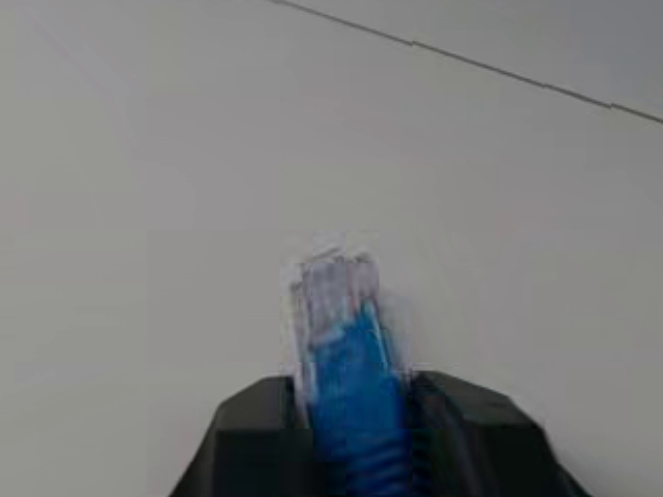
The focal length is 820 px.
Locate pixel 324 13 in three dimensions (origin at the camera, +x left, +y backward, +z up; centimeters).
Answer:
(0.2, -16.1, 4.4)

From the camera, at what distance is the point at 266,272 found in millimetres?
118

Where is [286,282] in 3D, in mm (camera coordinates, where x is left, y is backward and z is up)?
(6, -117, -5)

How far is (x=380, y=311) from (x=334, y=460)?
0.027 m

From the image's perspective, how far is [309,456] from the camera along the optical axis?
0.088m

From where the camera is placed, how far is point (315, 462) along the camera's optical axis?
0.091 meters

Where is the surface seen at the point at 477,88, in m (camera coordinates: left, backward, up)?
(-0.025, -0.149, 0.028)

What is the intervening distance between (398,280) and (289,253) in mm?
16

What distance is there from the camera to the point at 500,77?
152 mm

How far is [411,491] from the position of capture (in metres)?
0.084

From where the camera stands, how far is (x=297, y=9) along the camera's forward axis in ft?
0.529

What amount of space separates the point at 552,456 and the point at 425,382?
0.020 meters

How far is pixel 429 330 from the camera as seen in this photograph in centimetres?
11.4

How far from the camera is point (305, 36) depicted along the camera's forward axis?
0.156 metres

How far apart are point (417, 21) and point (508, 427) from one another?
10.3 centimetres

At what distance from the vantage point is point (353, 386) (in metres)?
0.096
